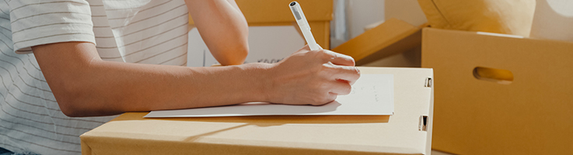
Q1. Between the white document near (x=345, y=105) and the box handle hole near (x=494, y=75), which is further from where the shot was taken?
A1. The box handle hole, by depth.

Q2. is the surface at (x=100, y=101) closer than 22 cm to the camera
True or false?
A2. False

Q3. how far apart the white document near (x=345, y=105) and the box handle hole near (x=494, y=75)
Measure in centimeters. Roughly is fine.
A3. About 63 cm apart.

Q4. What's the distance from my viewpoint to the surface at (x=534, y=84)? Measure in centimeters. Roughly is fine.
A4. I'd estimate 95 cm.

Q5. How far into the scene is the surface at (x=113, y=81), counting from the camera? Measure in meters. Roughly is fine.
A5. It's roughly 0.54 m from the lens.

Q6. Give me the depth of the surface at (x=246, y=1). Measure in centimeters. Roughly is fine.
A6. The depth is 140 cm.

